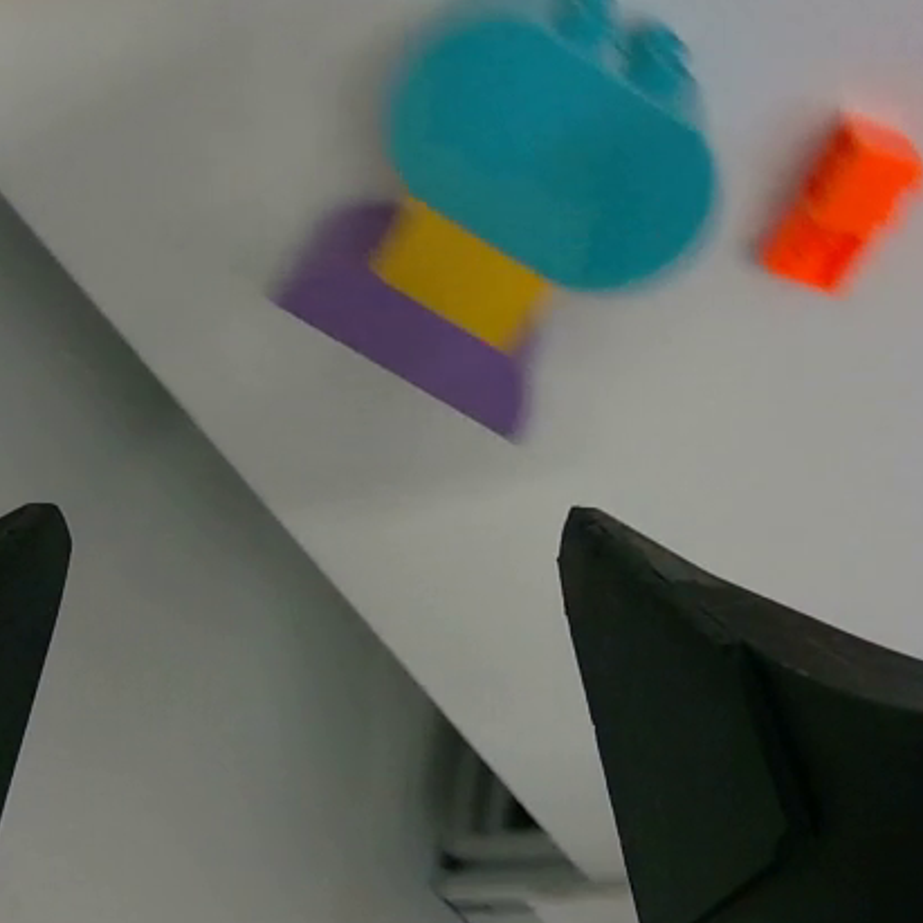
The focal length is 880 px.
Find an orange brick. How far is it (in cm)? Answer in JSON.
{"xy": [843, 200], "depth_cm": 16.4}
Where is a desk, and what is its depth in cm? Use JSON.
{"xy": [787, 463], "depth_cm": 22.2}
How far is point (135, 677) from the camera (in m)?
0.327
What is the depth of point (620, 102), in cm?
14.7
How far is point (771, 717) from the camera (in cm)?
7.6
